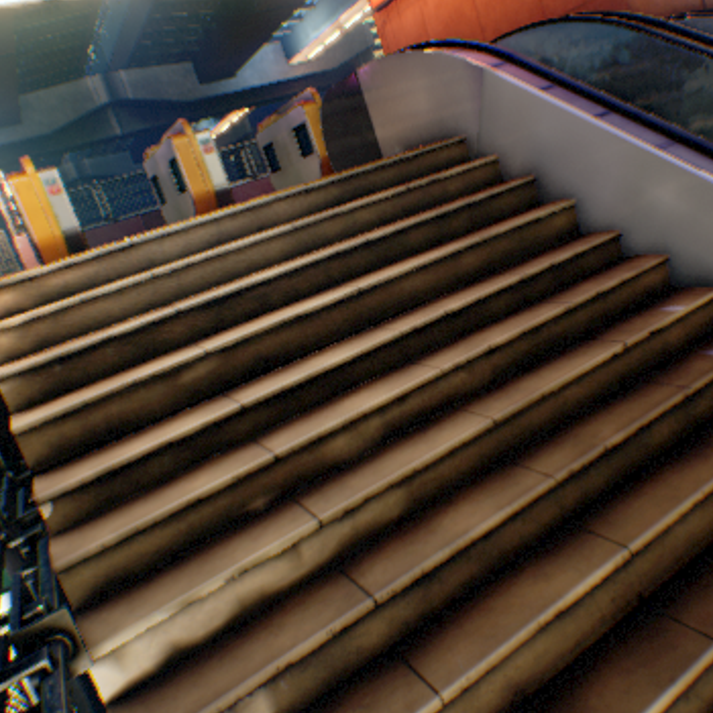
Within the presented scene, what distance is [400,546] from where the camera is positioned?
9.75 feet

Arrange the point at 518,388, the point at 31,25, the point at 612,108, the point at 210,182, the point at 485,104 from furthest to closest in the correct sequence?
the point at 31,25
the point at 210,182
the point at 485,104
the point at 612,108
the point at 518,388

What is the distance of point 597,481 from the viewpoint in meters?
3.22

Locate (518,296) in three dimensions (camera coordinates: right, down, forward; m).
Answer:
(1.08, -0.41, 4.25)

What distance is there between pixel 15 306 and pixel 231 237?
1.48 meters

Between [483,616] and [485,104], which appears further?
[485,104]

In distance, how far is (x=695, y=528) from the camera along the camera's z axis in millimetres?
3023

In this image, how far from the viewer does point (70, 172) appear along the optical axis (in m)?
56.6

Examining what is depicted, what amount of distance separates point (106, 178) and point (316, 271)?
60708 mm

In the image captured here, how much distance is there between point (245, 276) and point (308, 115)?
449 cm

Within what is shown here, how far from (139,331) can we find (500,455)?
2207 mm

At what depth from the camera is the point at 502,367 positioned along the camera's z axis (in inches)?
150

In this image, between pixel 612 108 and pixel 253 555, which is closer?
pixel 253 555

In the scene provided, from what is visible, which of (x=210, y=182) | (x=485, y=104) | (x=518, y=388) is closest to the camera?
(x=518, y=388)

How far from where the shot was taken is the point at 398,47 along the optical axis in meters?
13.1

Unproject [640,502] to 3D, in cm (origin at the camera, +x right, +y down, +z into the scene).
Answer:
(135, 68, 307)

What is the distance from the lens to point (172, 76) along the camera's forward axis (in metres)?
34.6

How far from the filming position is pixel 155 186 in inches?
367

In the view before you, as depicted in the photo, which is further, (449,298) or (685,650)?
(449,298)

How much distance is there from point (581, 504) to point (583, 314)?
136 cm

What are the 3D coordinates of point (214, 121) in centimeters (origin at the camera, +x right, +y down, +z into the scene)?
(-1138, -1922, 5222)

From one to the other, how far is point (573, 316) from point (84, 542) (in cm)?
294

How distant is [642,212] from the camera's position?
14.2 feet
